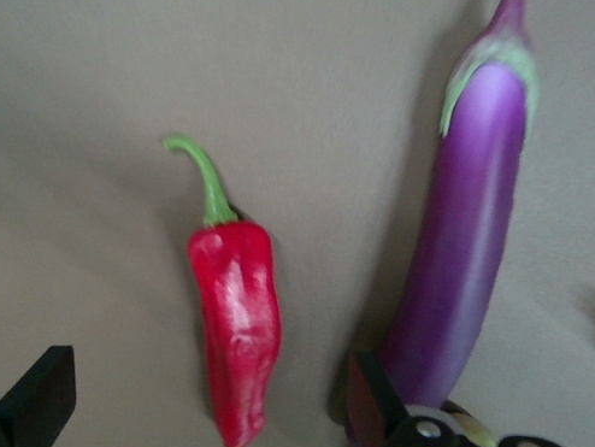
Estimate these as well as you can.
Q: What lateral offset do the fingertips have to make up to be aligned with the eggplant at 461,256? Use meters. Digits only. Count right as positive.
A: 0.115
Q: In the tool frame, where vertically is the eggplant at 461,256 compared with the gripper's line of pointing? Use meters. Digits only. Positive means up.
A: 0.031
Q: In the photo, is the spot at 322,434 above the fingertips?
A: no
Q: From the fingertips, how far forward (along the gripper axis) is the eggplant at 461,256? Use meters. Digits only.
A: 0.060
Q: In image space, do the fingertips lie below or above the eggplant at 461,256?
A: below
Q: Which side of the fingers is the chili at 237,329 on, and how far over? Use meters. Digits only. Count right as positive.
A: 0.008
